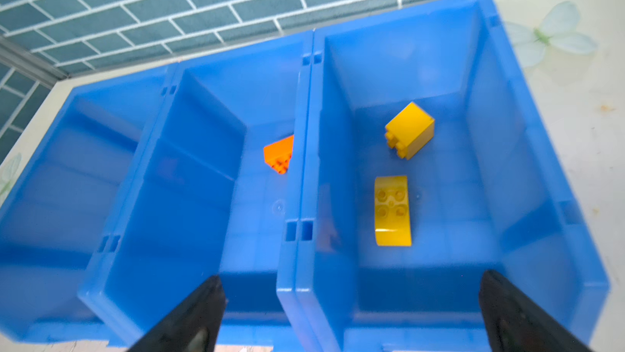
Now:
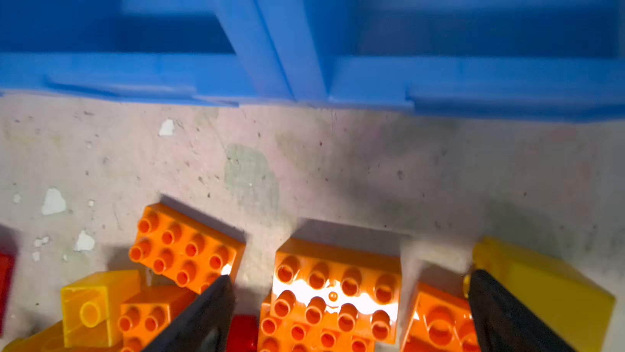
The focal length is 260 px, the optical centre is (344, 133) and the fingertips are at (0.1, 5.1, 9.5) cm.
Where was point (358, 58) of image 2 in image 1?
[355, 328]
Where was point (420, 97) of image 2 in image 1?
[389, 348]
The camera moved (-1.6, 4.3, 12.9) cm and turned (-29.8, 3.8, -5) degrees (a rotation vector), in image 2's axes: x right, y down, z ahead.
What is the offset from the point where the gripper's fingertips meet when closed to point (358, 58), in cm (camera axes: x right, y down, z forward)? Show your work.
Match in image 1: (355, 328)
Lens distortion: small, but non-square pixels can throw off triangulation
Estimated depth ~ 8.9 cm
Right of the camera ~ 0.5 cm
Down from the camera ~ -2.4 cm
Offset = (right, down, depth) - fingertips = (0.5, -2.4, 8.9) - (0.1, 5.1, 9.5) = (0.4, -7.5, -0.6) cm
Is that point where the fingertips would close? no
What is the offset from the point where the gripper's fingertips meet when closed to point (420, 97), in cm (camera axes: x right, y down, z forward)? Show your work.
Match in image 1: (389, 348)
Lens distortion: small, but non-square pixels can throw off triangulation
Estimated depth ~ 9.0 cm
Right of the camera = (x - centre x) * depth / focal length = (420 - 344) * 9.0 / 260 = 2.6 cm
Down from the camera = (y - centre y) * depth / focal length = (97 - 133) * 9.0 / 260 = -1.2 cm
Offset = (right, down, depth) - fingertips = (2.6, -1.2, 9.0) - (0.1, 5.1, 9.5) = (2.5, -6.3, -0.5) cm
Is that point where the fingertips would close? no
